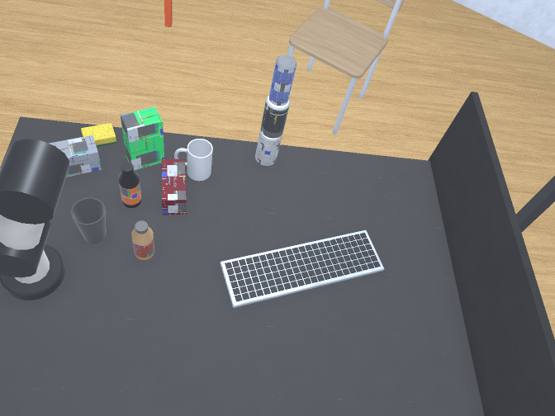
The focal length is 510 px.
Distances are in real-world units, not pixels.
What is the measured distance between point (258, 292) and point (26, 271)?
534 millimetres

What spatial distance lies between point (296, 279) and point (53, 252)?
61.2cm

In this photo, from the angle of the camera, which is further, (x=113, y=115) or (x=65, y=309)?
(x=113, y=115)

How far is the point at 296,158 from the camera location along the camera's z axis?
5.223 feet

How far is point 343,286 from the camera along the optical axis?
1367mm

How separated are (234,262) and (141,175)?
38.6 cm

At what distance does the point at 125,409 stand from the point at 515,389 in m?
0.863

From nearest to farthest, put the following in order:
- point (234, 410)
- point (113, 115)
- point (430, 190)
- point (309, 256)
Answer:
point (234, 410) → point (309, 256) → point (430, 190) → point (113, 115)

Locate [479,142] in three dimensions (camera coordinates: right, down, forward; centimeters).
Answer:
(54.9, -17.8, 136.6)

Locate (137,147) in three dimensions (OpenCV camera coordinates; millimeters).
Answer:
(-383, -166, 1397)

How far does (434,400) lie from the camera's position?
1231 mm

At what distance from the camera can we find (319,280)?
1346 millimetres

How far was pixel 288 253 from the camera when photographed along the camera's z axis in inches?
54.20

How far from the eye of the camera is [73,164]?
4.567ft

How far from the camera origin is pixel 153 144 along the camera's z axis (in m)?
1.417

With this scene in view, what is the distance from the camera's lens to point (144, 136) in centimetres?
137.6

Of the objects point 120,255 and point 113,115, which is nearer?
point 120,255
